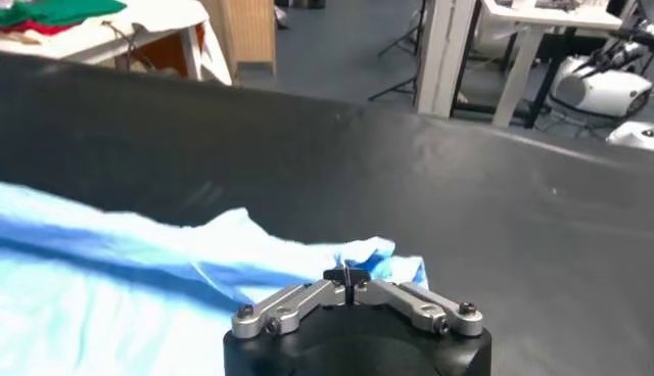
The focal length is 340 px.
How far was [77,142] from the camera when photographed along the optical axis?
429mm

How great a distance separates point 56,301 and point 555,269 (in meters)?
0.41

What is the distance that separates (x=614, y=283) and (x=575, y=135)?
2196 millimetres

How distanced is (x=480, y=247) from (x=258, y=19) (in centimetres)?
253.9

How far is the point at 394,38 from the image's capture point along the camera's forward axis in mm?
3529

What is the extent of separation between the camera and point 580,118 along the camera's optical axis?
86.80 inches

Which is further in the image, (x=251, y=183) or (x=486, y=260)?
(x=251, y=183)

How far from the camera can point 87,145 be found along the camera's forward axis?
0.42 m

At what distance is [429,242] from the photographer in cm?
31.3

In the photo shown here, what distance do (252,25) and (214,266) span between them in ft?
8.33

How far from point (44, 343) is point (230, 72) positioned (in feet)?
7.38

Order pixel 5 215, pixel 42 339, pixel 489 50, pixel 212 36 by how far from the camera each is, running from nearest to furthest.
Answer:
pixel 42 339 → pixel 5 215 → pixel 212 36 → pixel 489 50

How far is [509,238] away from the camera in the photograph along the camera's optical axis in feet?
1.04

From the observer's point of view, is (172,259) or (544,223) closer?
(172,259)

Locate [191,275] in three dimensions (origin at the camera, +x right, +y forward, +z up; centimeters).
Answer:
(-10.9, 26.6, -6.4)

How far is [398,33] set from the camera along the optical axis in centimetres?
369.8

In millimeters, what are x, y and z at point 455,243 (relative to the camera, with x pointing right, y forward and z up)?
(117, 312, -46)

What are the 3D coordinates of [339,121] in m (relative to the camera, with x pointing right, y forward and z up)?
(0.015, 0.481, 0.104)

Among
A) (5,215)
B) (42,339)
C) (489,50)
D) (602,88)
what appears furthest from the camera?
(489,50)

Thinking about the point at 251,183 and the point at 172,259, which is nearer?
the point at 172,259

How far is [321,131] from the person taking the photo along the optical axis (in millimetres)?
458

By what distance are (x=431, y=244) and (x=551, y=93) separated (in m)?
2.67

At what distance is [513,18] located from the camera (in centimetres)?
100.5
